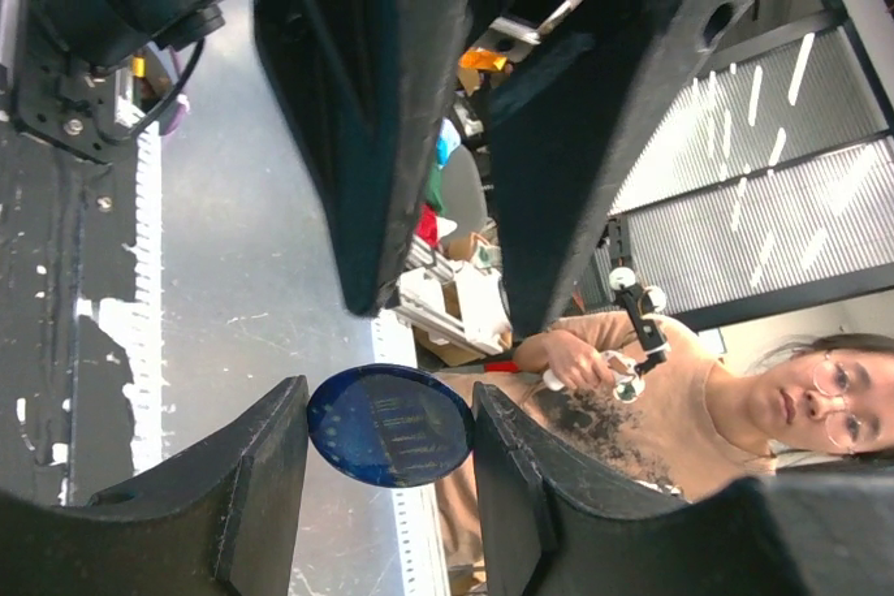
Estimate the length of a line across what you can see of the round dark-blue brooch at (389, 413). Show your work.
Real size ≈ 3.1 cm
Edges: (389, 365), (389, 488)
Size in the image = 488 - 365 = 123 px
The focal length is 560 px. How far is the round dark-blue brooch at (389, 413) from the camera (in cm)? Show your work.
Distance = focal length · real size / size in the image = 560 · 3.1 / 123 = 14.1 cm
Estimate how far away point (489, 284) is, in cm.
101.0
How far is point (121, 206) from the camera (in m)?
0.420
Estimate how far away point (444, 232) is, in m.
1.322
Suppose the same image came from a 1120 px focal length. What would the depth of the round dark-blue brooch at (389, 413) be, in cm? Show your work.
Distance = focal length · real size / size in the image = 1120 · 3.1 / 123 = 28.2 cm
